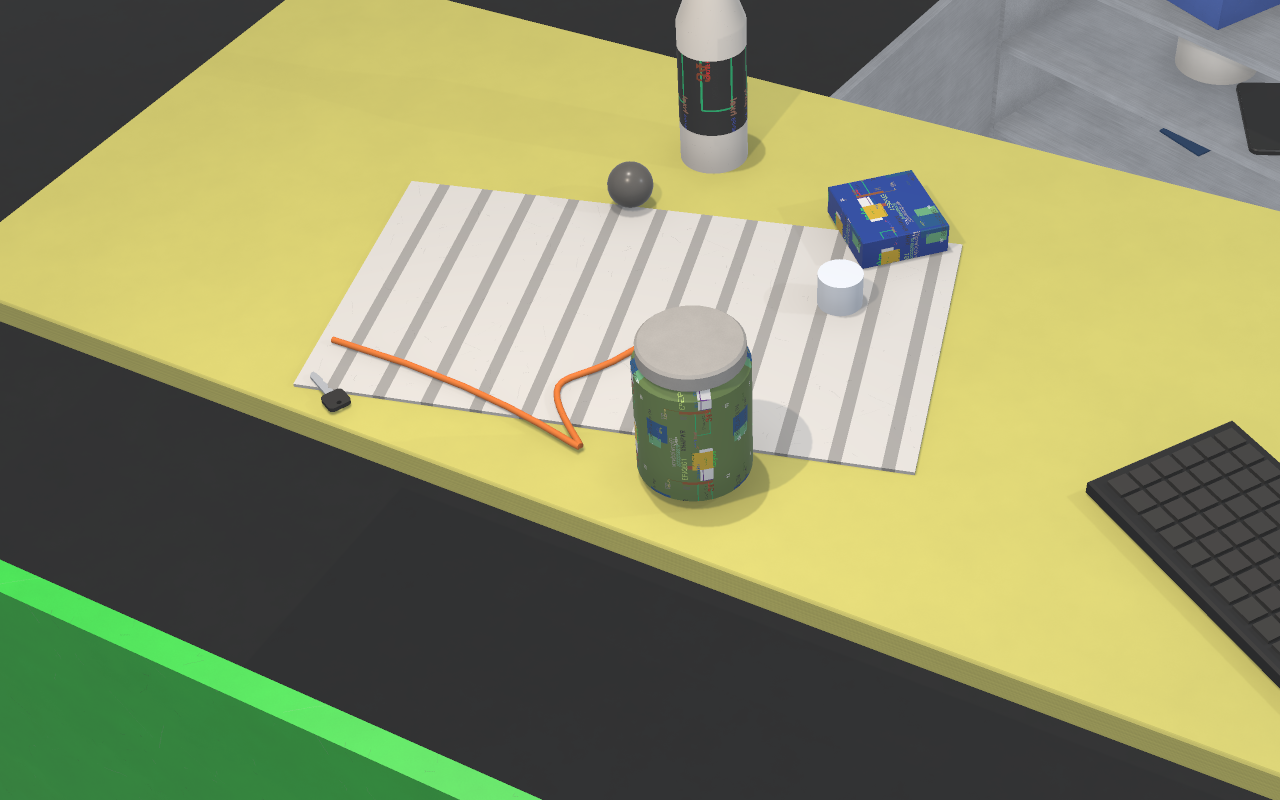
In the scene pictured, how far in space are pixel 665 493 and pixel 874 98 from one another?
1049mm

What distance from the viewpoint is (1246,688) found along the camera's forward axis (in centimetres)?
118.6

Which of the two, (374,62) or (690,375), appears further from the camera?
(374,62)

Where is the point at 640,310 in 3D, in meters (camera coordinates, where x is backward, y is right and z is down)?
(-1.492, 0.000, -0.072)

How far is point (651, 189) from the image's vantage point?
1580 millimetres

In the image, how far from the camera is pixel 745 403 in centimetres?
128.6

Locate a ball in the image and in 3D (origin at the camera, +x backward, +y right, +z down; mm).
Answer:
[630,184], at (-1566, -8, -183)

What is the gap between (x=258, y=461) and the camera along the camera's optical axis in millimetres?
2741

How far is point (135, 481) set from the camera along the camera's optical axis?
2722 mm

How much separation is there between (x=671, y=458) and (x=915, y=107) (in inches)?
46.45

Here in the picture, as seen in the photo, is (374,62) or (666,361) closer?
(666,361)

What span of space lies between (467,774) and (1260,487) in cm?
62.2

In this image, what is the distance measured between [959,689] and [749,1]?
5.706 feet

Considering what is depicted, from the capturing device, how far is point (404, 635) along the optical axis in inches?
97.52

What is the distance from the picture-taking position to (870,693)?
2.367 metres

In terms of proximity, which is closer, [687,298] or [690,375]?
[690,375]

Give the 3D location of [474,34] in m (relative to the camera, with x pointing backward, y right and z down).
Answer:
(-1.824, -0.164, -0.361)

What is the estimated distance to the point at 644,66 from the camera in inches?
69.52
